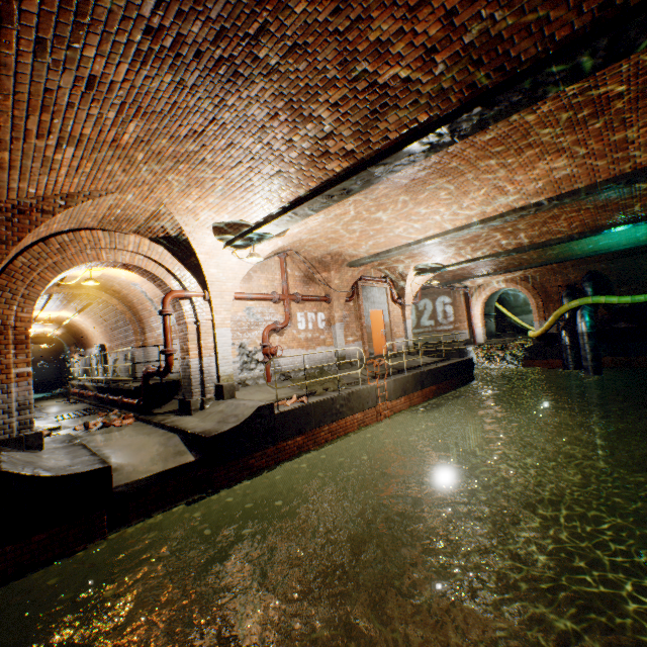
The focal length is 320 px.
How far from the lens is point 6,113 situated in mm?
3658

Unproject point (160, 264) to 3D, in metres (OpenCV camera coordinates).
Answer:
(-4.27, -1.55, 8.46)

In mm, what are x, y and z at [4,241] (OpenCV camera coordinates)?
(-5789, -1495, 5871)

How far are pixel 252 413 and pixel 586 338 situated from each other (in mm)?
15636

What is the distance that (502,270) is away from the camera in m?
17.5

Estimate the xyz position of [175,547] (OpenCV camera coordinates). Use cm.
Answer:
(-280, 423, 612)

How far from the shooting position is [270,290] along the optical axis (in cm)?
1091

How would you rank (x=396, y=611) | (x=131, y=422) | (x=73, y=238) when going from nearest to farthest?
(x=73, y=238), (x=396, y=611), (x=131, y=422)

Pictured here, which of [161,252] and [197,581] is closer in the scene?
[197,581]

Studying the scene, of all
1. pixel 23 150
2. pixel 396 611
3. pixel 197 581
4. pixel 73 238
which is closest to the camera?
pixel 23 150

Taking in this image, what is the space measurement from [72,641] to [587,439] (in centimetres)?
2092

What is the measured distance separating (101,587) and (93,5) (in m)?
7.46

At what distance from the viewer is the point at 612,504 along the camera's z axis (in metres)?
11.5

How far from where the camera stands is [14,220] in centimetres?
577

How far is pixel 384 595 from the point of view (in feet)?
26.5

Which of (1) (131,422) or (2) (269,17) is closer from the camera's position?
(2) (269,17)

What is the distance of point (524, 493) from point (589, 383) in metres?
6.22

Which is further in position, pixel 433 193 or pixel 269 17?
pixel 433 193

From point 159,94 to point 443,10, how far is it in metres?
3.27

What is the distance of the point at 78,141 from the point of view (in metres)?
4.45

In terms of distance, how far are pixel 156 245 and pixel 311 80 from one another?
241 inches

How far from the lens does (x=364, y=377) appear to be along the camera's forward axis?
38.9 feet

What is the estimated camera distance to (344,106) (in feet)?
14.1
